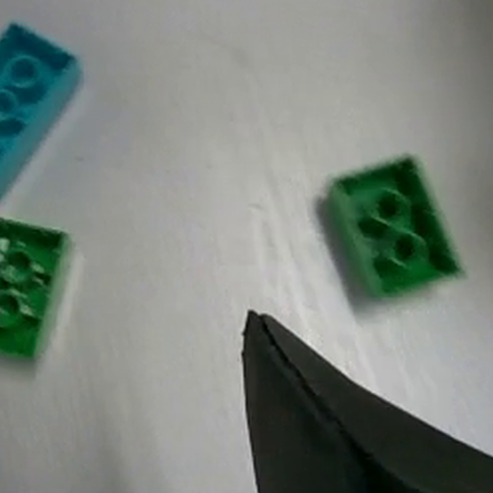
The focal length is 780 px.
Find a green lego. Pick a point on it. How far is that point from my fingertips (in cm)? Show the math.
Where the fingertips would meet: pixel (99, 332), depth ≈ 14.9 cm
Green lego: pixel (382, 208), depth ≈ 28.6 cm
Ahead = object depth - fingertip depth = 28.6 - 14.9 = 13.7 cm
Right of the fingertips ≈ 9.8 cm
Down from the fingertips ≈ -3.0 cm
Total distance = √(ahead² + right² + down²) = √(13.7² + 9.8² + (-3.0)²) = 17.1 cm
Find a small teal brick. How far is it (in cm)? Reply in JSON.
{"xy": [18, 92], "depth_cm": 30.2}
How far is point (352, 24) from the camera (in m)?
0.319
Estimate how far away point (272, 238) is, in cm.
30.1
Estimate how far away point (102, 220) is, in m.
0.307
